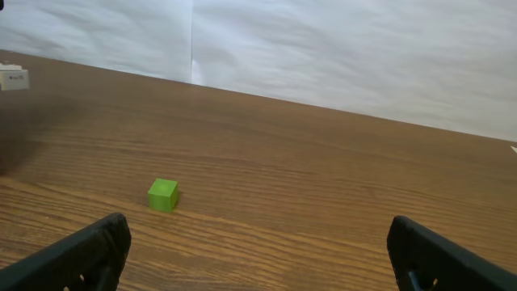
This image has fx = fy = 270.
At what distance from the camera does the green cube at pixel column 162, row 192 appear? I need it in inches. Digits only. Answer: 12.1
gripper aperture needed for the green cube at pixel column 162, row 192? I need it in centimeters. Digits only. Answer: 3.5
